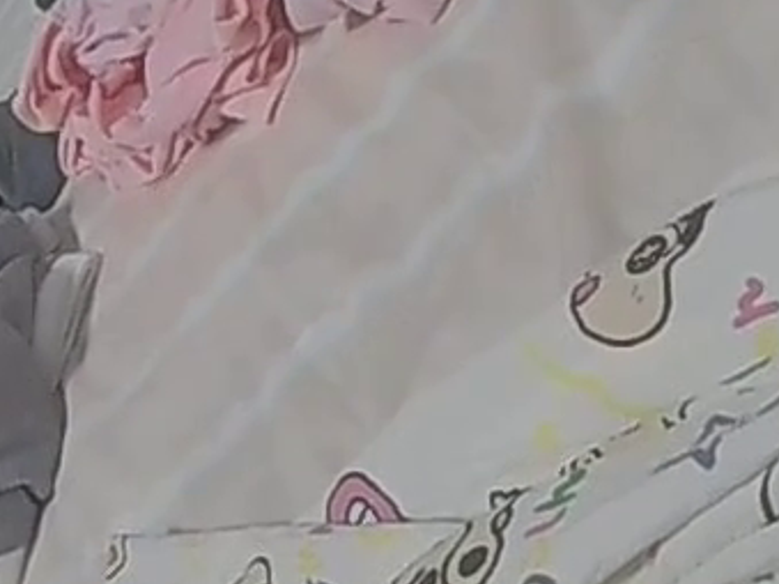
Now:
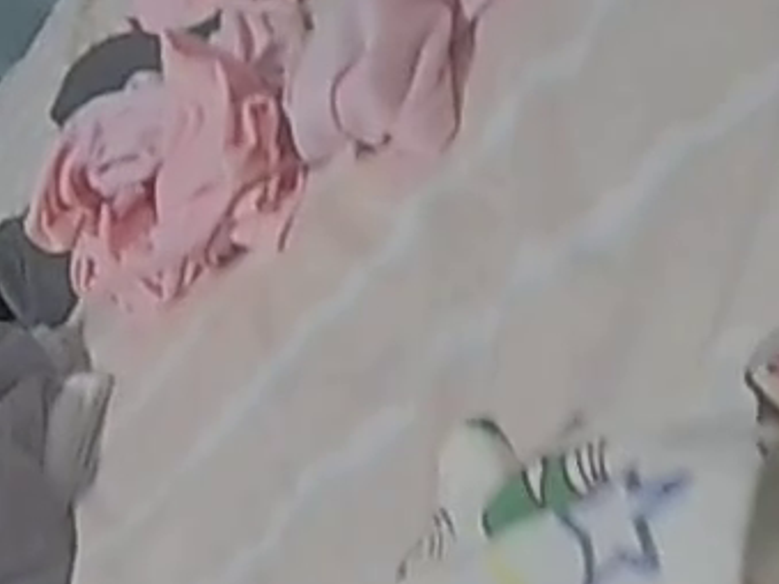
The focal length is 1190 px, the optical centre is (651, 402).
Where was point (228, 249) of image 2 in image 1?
[219, 122]
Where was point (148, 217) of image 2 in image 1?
[137, 93]
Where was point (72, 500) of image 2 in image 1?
[61, 374]
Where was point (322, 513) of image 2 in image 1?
[315, 372]
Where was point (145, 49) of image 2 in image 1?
out of view
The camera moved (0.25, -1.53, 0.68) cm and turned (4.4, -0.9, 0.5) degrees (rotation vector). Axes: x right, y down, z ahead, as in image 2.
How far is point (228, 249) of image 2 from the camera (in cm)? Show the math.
In image 1: (219, 122)
Lens distortion: too large to triangulate
Depth by eye ~ 52.6 cm
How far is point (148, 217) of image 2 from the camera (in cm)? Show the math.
In image 1: (137, 93)
Lens distortion: too large to triangulate
Depth by eye ~ 54.6 cm
